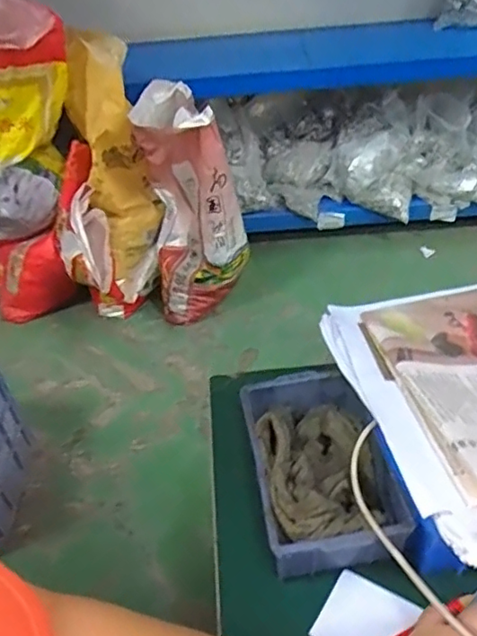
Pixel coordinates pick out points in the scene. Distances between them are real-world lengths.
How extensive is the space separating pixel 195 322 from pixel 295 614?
4.662 ft

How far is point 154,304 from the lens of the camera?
188.1 centimetres

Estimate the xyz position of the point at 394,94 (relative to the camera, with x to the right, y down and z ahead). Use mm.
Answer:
(482, -687, 1798)

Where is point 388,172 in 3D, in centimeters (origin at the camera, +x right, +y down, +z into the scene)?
(47.7, -46.0, 184.2)

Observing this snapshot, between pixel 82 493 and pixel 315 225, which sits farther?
pixel 315 225

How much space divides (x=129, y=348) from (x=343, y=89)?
3.413 ft

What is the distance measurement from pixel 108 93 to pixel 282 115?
0.646 m

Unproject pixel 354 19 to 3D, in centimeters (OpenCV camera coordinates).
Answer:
(37.1, -95.2, 187.8)

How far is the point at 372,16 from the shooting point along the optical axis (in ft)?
6.139

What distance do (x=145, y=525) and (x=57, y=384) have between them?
57.9 cm

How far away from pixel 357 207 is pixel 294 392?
1499mm

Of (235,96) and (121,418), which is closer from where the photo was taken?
(121,418)

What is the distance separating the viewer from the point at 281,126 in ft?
6.125

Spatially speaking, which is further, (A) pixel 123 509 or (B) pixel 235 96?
(B) pixel 235 96

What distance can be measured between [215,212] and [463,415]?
1249 millimetres

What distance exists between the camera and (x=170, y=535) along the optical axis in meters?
1.260

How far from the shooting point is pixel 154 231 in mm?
1755

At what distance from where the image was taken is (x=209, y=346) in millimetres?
1665

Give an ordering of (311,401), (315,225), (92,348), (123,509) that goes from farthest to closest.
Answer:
(315,225) > (92,348) > (123,509) > (311,401)

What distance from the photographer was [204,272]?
1673mm

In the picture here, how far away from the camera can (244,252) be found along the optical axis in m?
1.690

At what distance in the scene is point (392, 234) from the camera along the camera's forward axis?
6.346 ft

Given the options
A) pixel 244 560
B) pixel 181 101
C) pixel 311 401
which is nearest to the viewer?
pixel 244 560
